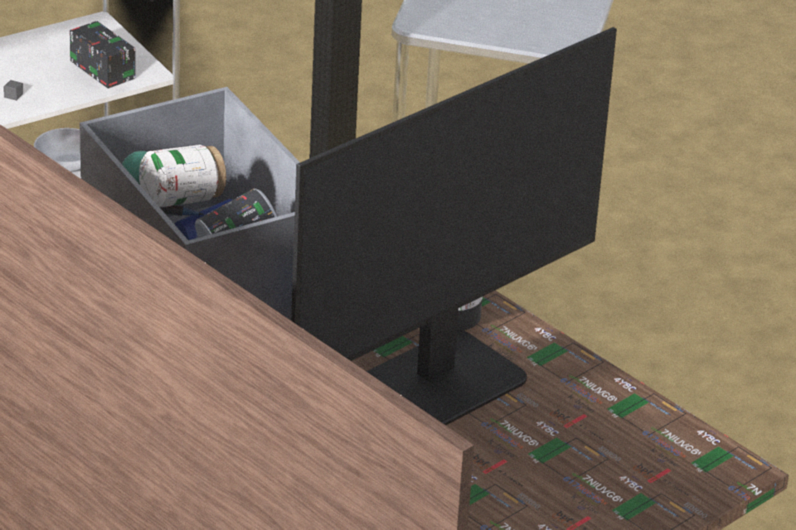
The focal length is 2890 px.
The jar at (182, 175) is how far from the camera? Use metres. No need to be exact.
=> 4.4
The monitor at (451, 221) is how far from the camera? Use metres. No need to be exact.
=> 4.2
Point (174, 106) is how far from the camera? Use metres. No need to be exact.
=> 4.6
Point (402, 326) is how far from the camera? Use metres. No need to be exact.
=> 4.3
Point (133, 286) is how far from the camera? Use metres. No need to be exact.
=> 4.0
